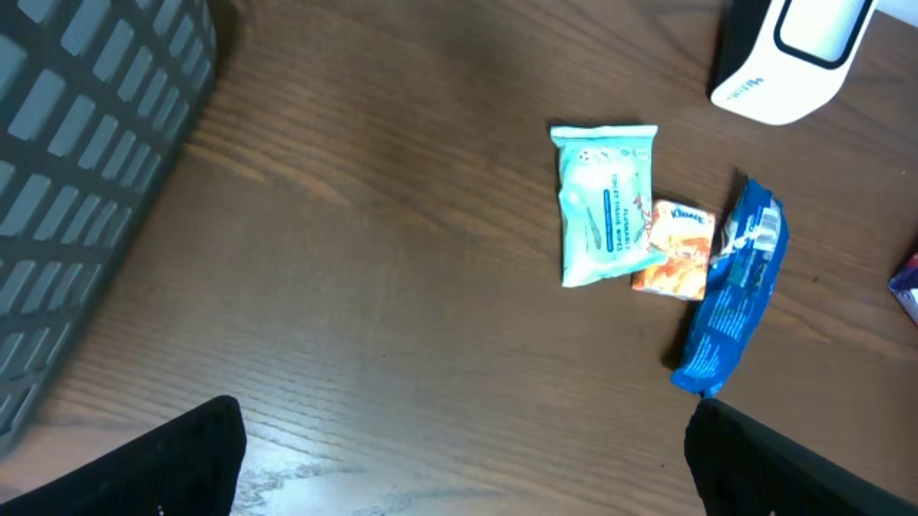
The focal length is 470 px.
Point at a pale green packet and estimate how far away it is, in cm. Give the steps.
Location: (604, 164)
Endpoints: (604, 126), (614, 275)
Apparent size = sqrt((614 - 604)**2 + (275 - 126)**2) = 149 px
Actual size ~ 12.2 cm
Depth = focal length * actual size / apparent size = 470 * 12.2 / 149 = 38.5 cm
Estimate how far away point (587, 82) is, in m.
0.400
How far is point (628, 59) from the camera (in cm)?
41.1
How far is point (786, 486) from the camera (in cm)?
6.8
